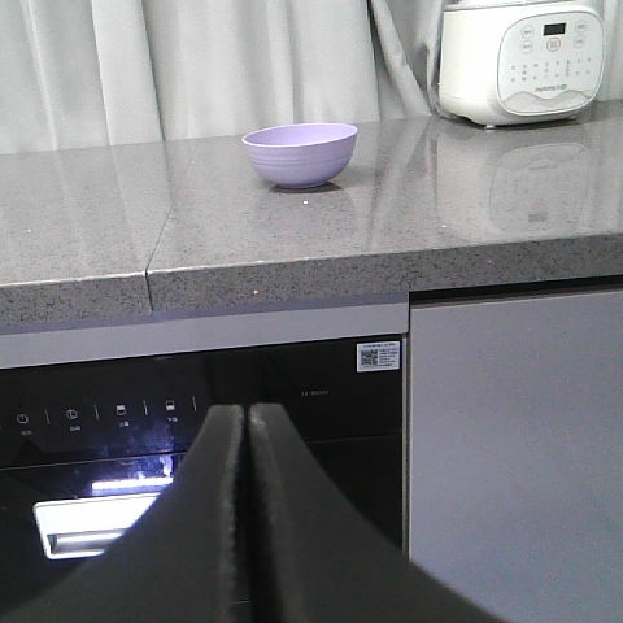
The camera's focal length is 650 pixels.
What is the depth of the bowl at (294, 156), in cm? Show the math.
Real span ≈ 11.2 cm
Opposite edges: (249, 156), (351, 156)
Span in the image = 351 - 249 = 102 px
Depth = focal length · real span / span in the image = 650 · 11.2 / 102 = 71.4 cm
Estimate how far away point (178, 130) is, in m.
1.138
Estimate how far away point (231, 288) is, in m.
0.551
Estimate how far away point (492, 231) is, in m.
0.560
